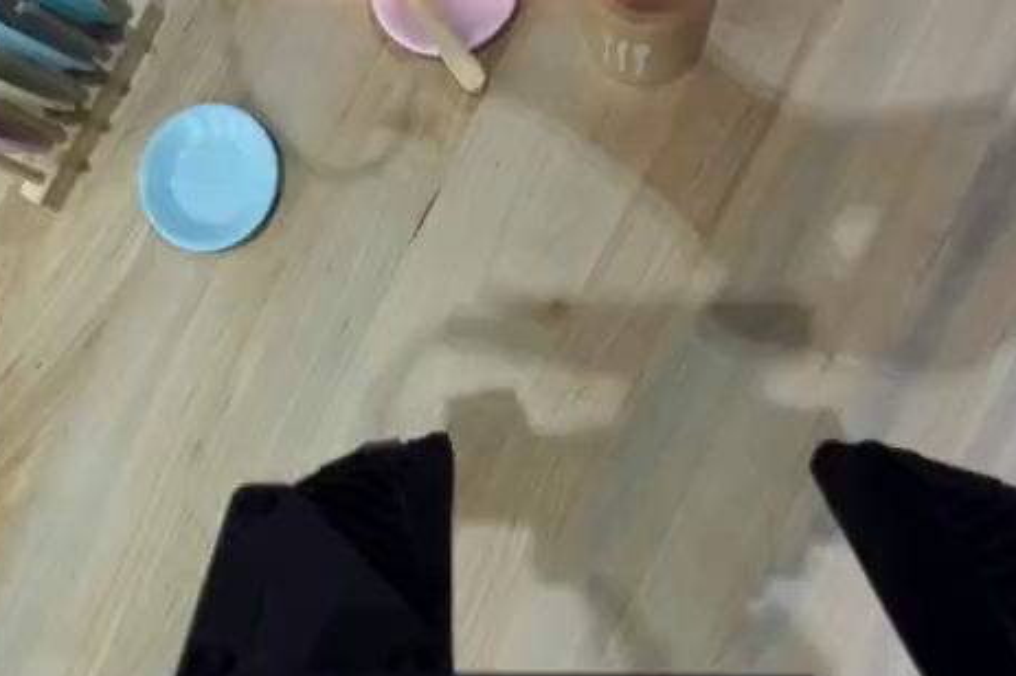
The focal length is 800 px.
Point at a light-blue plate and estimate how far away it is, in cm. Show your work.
Pixel: (209, 165)
Endpoints: (209, 104), (209, 251)
Apparent size = 251 - 104 = 147 px
Actual size ≈ 7.9 cm
Depth = focal length * actual size / apparent size = 800 * 7.9 / 147 = 43.0 cm
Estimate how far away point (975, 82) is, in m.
0.374
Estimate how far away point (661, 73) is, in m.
0.386
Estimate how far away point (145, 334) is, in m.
0.440
